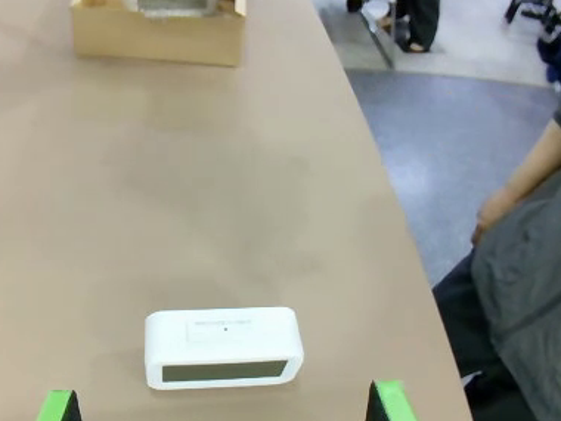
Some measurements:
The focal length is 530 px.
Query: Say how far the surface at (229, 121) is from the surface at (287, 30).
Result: 9.9 inches
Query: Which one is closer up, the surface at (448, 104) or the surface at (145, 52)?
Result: The surface at (145, 52)
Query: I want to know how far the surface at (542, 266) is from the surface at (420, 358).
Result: 8.7 inches
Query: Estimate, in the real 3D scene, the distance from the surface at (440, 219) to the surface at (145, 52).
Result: 58.1 inches
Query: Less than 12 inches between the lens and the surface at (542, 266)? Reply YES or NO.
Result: NO
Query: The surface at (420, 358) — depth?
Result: 21.2 inches
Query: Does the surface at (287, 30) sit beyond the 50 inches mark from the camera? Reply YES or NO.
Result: NO
